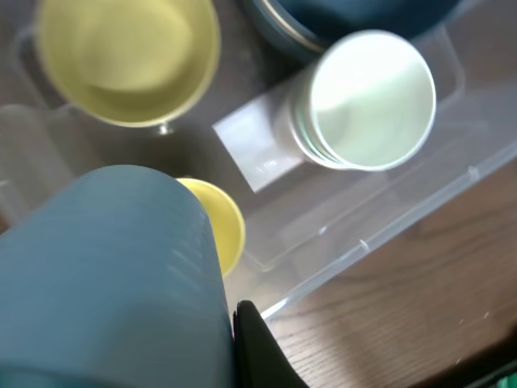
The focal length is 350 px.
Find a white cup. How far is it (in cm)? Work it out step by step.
Pixel: (358, 111)
Endpoints: (305, 72), (427, 137)
Apparent size = sqrt((427 - 305)^2 + (137 - 72)^2) = 138 px
Real size: about 8.0 cm
Depth = focal length * real size / apparent size = 350 * 8.0 / 138 = 20.3 cm
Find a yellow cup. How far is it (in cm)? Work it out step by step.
Pixel: (221, 208)
Endpoints: (202, 181), (238, 259)
Apparent size = sqrt((238 - 202)^2 + (259 - 181)^2) = 86 px
Real size: about 5.6 cm
Depth = focal length * real size / apparent size = 350 * 5.6 / 86 = 22.8 cm
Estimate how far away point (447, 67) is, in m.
0.341
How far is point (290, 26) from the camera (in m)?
0.229
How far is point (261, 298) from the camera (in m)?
0.336
